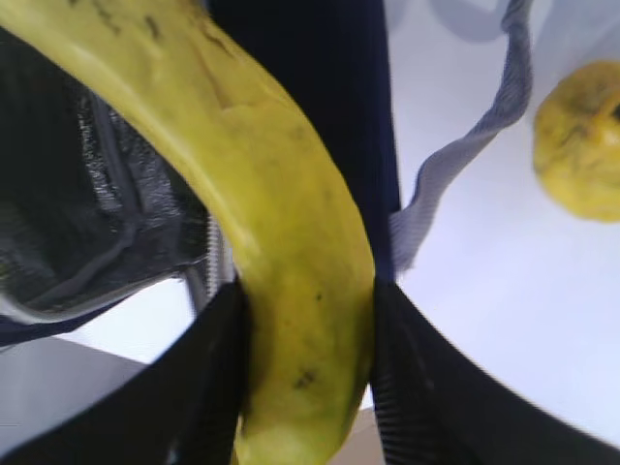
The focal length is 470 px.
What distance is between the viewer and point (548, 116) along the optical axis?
219 mm

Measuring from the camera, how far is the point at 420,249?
314mm

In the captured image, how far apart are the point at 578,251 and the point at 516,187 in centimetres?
4.8

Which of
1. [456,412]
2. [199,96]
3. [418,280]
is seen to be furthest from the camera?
[418,280]

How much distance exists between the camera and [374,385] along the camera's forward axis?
111 mm

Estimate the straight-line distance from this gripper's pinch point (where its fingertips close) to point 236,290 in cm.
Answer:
2.2

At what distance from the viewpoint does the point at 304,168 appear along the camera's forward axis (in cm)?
9.7

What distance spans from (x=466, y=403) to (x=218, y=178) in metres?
0.059

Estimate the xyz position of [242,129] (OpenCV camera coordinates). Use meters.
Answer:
(-0.014, -0.017, 0.094)

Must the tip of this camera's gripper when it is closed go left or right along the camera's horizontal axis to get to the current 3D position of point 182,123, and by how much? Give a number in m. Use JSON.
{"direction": "left", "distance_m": 0.024}

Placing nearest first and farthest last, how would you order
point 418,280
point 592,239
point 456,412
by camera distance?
1. point 456,412
2. point 592,239
3. point 418,280

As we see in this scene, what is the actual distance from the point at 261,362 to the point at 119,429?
42 millimetres

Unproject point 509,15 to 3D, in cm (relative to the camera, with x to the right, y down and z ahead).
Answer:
(9.5, -9.6, 23.1)

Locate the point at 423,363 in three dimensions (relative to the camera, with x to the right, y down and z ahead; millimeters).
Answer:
(19, 25, 81)

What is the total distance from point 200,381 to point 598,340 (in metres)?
0.273

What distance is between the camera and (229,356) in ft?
0.302

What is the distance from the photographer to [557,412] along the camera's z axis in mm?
299

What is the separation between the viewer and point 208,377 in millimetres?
78

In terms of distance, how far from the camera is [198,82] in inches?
3.59

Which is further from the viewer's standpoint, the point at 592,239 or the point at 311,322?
the point at 592,239

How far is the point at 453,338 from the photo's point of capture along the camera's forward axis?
1.054ft

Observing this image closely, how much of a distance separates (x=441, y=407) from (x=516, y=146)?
0.753 ft

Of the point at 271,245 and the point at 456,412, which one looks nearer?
the point at 456,412

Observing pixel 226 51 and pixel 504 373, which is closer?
pixel 226 51

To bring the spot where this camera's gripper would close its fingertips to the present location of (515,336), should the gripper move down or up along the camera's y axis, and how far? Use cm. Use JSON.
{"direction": "down", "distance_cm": 5.1}

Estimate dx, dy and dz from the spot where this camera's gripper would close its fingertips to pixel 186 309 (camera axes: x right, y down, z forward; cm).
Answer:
(-12.0, 6.6, 33.8)
